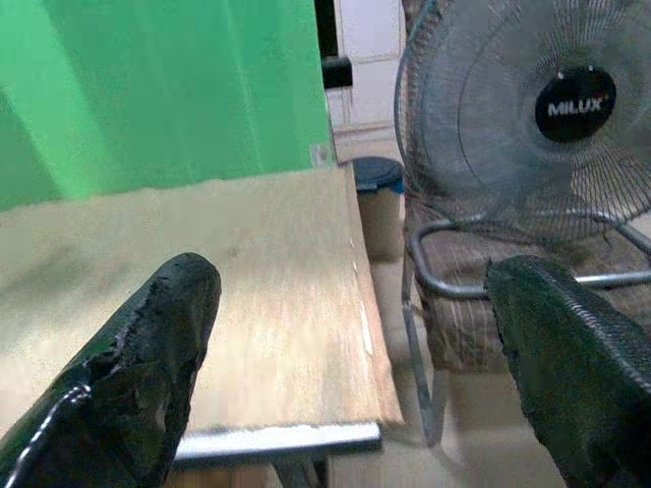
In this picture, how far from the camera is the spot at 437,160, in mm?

617 millimeters.

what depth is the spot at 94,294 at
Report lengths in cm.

34.8 centimeters.

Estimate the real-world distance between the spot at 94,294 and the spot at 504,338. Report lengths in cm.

34.7 centimeters.

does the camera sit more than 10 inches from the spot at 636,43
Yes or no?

Yes.

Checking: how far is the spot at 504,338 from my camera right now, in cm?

9.3 centimeters.

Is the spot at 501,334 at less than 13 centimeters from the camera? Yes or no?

Yes.

